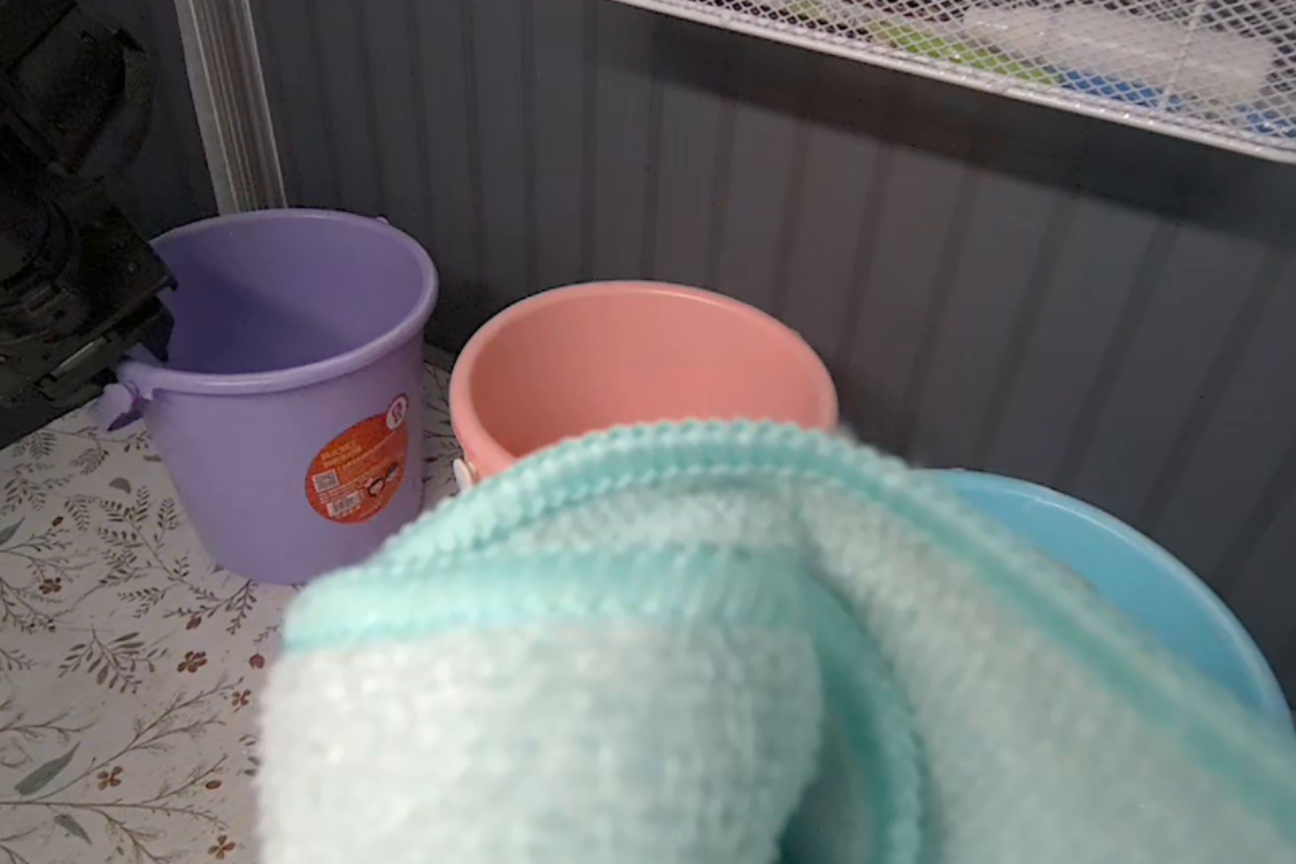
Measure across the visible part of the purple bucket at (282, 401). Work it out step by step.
Actual size ≈ 24.1 cm
Edge pixels: (250, 578), (279, 210)
Size in the image = √((279 - 250)² + (578 - 210)²) = 369 px
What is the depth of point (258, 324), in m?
0.655
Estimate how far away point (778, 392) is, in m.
0.565
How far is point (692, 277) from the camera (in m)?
0.721
